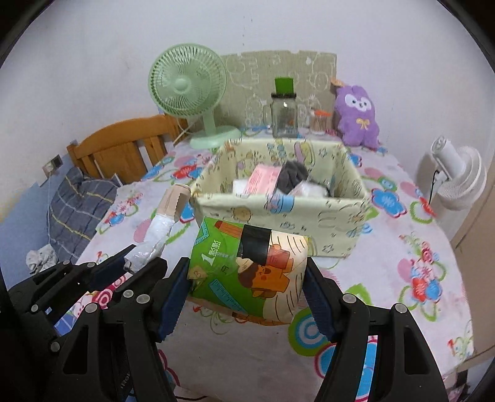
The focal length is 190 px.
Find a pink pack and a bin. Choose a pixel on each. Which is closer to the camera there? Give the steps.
Pink pack: at (263, 179), depth: about 26.9 cm
Bin: at (340, 216), depth: about 17.9 cm
Comparison: 17.9 < 26.9
Closer: bin
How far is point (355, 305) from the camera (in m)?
0.066
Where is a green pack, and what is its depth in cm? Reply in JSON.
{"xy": [247, 263], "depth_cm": 10.5}
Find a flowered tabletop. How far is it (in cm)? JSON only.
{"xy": [402, 247], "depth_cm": 21.8}
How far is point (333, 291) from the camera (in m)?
0.079
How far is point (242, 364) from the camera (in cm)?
15.1
